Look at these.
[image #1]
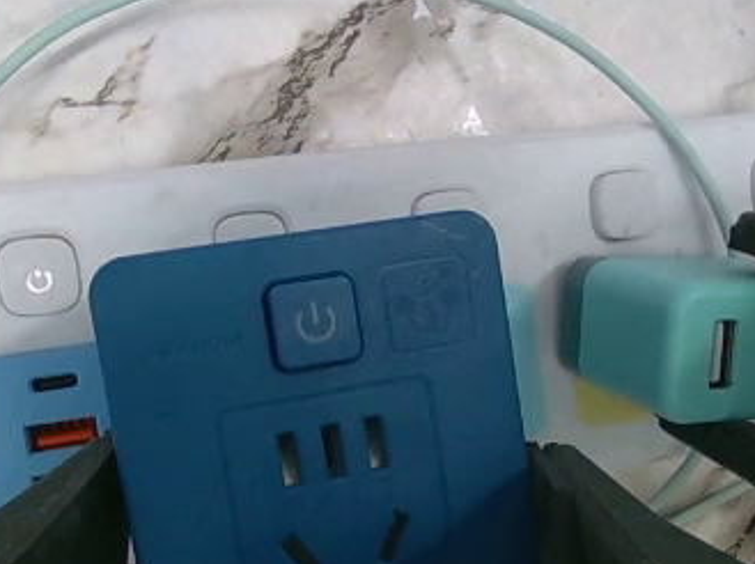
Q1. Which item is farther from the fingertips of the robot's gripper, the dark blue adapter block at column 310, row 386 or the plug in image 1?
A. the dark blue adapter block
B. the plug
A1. B

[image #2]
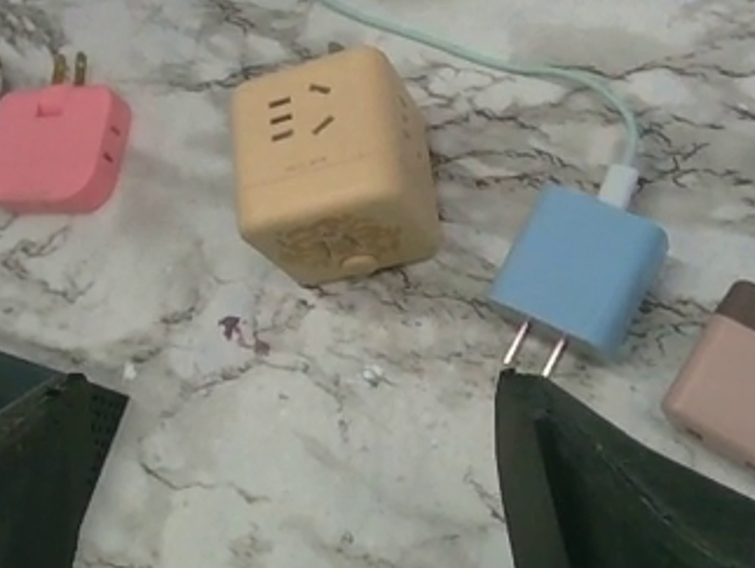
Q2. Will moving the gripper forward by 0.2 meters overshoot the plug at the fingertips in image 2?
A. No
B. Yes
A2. B

